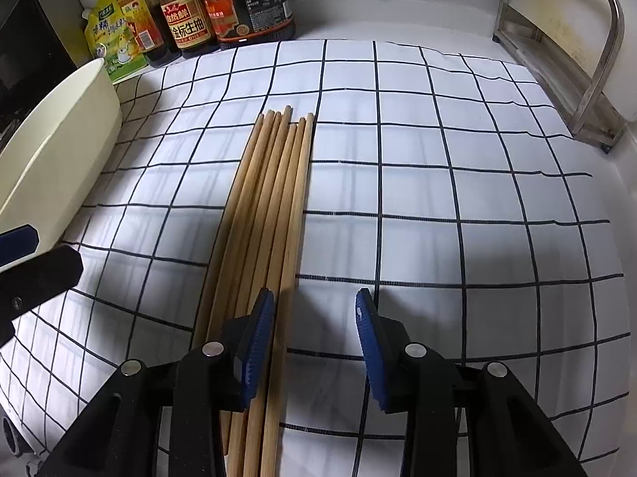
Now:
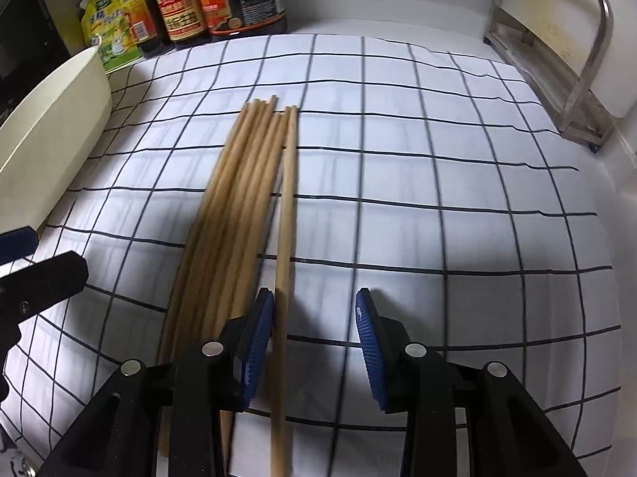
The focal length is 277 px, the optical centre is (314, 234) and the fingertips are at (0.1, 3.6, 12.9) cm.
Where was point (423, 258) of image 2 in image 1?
[442, 272]
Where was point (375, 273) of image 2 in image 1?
[397, 289]
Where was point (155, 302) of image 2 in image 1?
[180, 322]
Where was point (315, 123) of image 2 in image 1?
[332, 135]
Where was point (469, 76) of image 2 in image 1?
[482, 80]
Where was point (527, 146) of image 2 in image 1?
[541, 153]
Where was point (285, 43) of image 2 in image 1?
[296, 50]
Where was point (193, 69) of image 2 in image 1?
[203, 79]
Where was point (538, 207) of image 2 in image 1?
[552, 216]
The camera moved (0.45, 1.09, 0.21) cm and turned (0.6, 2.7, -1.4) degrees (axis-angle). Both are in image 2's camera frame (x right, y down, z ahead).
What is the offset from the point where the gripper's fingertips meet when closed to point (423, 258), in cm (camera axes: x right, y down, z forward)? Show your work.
Same point in image 1: (442, 272)
Lens distortion: too large to triangulate
Estimated depth ≈ 13.2 cm
Right of the camera ≈ 5.5 cm
Down from the camera ≈ 1.2 cm
From the fingertips = (right, down, depth) - fingertips = (5.5, 1.2, 13.2) - (0.1, 3.6, 12.9) = (5.4, -2.4, 0.3) cm
Between the fingers? no
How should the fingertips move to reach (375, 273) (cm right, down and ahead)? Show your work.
Same point in image 1: (397, 289)
Lens distortion: too large to triangulate
Estimated depth ≈ 13.1 cm
Right of the camera = (x - centre x) * depth / focal length = (375 - 314) * 13.1 / 277 = 2.9 cm
Down from the camera = (y - centre y) * depth / focal length = (273 - 234) * 13.1 / 277 = 1.8 cm
From the fingertips = (right, down, depth) - fingertips = (2.9, 1.8, 13.1) - (0.1, 3.6, 12.9) = (2.8, -1.8, 0.2) cm
Between the fingers? maybe
